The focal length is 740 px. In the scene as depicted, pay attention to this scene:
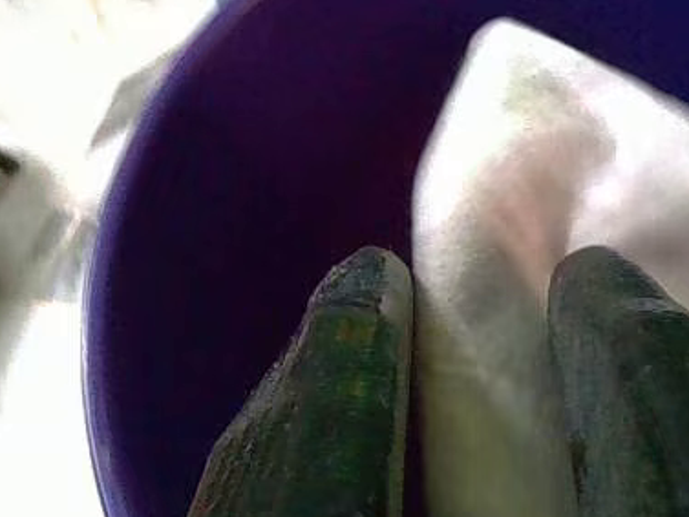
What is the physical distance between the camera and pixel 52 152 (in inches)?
40.82

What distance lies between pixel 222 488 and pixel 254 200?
172mm

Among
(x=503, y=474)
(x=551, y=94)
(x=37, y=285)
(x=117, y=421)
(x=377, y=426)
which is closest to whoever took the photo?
(x=377, y=426)

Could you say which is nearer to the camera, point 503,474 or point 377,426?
point 377,426

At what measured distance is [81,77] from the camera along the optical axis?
1092 mm

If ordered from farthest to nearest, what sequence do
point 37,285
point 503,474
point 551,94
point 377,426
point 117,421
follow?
point 37,285 > point 117,421 > point 551,94 > point 503,474 > point 377,426

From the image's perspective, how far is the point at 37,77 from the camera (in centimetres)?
111.2

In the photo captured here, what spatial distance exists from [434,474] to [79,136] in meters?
1.031

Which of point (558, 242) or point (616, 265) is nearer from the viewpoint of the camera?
point (616, 265)

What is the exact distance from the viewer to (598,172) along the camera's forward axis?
0.120 meters

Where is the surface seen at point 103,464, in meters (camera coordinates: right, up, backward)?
(-0.050, -0.043, -0.164)

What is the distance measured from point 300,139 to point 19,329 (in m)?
0.783

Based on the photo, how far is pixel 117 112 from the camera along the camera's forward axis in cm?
104.4

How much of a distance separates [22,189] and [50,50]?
0.245 m

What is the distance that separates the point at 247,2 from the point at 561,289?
0.494ft

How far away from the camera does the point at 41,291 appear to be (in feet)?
3.072

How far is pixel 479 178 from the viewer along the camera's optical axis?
0.104m

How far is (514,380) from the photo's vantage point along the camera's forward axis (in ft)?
0.306

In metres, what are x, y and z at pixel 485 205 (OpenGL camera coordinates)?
(0.020, 0.007, -0.102)

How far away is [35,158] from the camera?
3.407ft

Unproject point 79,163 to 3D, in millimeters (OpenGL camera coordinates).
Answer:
(-345, 126, -1016)

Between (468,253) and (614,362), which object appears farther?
(468,253)

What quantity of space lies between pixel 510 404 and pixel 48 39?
120.2 centimetres
